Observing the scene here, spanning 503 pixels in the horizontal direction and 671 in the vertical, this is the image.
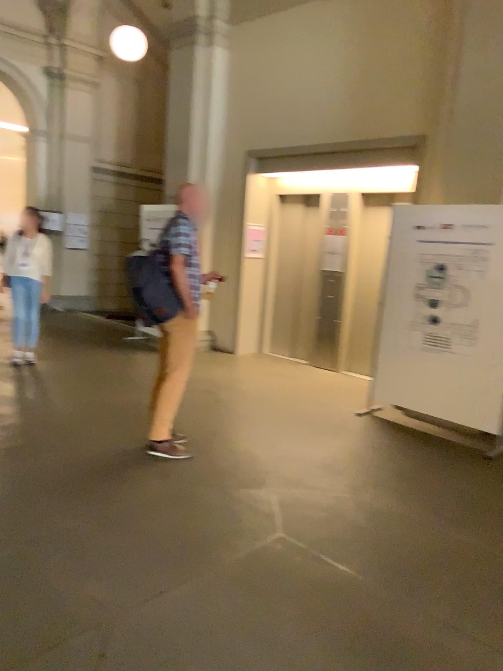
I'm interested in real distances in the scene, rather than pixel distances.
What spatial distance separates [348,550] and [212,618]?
2.84 ft

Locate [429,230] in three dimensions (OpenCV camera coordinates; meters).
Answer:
(1.52, -0.88, 4.77)

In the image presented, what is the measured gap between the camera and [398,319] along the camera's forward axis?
4.95 meters

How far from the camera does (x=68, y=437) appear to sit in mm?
4008

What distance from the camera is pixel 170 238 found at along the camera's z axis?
3.63 m

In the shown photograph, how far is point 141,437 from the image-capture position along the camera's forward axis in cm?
415

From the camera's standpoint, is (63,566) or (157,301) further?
(157,301)

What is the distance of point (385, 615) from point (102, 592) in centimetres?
119

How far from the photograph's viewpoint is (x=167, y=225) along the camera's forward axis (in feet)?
12.1

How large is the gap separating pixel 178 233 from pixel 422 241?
7.54ft

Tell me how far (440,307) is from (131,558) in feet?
10.7

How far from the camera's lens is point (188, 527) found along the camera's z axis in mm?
2912

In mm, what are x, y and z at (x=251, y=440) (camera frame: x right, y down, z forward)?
(-8, 822, 4270)

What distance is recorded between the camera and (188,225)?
3.73 meters

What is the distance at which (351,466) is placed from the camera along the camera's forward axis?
3.88 m

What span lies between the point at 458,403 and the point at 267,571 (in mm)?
2696

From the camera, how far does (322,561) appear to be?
2686 millimetres

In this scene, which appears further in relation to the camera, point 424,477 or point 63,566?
point 424,477

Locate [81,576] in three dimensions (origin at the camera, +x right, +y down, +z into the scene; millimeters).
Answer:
(-747, 1059, 2418)

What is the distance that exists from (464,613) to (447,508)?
104 cm
